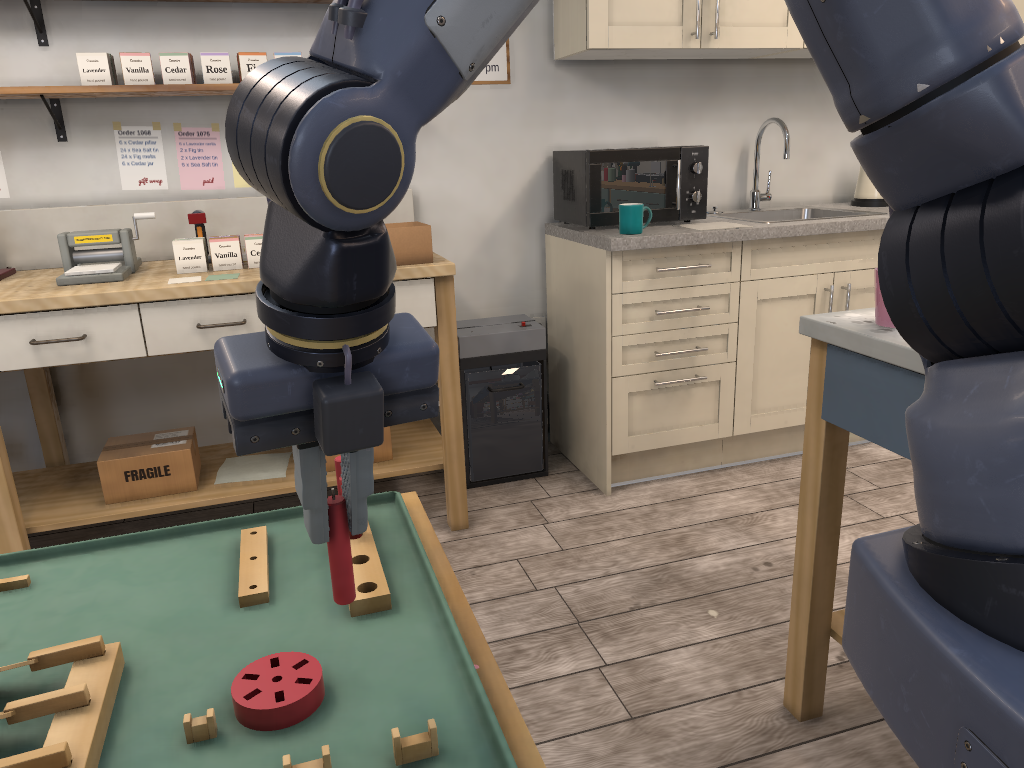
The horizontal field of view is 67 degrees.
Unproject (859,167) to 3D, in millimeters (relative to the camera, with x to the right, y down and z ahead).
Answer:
(1519, -947, 3383)

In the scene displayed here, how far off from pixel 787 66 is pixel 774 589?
2.153m

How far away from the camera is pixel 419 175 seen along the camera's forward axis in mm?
2827

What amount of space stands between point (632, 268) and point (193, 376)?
1.597m

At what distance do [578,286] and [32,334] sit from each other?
1677 millimetres

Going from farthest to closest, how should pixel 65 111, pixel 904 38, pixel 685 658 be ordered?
pixel 65 111, pixel 685 658, pixel 904 38

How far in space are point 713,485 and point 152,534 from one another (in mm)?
2358

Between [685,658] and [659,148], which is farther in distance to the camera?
[659,148]

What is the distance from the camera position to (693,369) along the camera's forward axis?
107.12 inches

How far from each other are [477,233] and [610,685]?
1.756m

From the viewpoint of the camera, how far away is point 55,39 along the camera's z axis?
238.7 cm

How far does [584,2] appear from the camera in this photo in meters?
2.543

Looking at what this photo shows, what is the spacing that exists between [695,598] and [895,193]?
184.9cm

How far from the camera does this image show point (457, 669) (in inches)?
20.51

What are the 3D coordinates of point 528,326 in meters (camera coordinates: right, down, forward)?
(0.059, -0.207, 2.783)

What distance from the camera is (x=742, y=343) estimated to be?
9.033 ft

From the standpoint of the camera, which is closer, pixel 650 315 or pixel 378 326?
pixel 378 326

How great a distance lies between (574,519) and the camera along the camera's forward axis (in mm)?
2592

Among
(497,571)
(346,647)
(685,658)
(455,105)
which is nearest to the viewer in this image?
(346,647)

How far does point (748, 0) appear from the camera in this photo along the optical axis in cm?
268.7

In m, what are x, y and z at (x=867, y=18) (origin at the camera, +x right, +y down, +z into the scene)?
(0.172, -0.176, 0.374)

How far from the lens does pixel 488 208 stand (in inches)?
115.63

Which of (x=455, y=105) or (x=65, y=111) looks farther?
(x=455, y=105)
